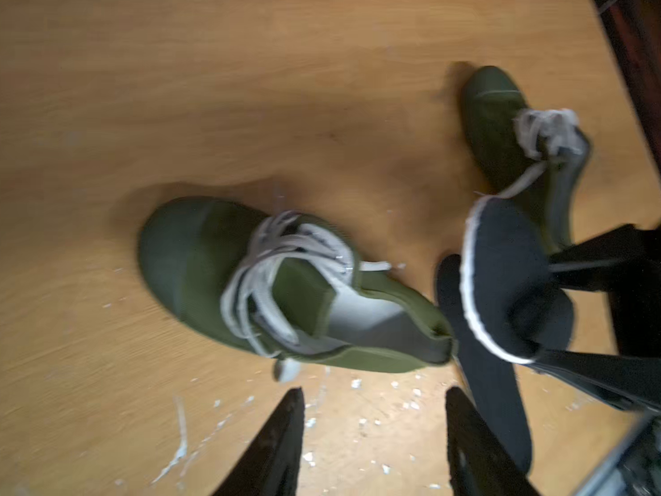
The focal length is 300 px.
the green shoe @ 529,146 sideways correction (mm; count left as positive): -167
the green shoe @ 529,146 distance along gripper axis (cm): 24.7
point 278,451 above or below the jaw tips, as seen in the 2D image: below
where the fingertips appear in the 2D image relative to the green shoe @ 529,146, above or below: below
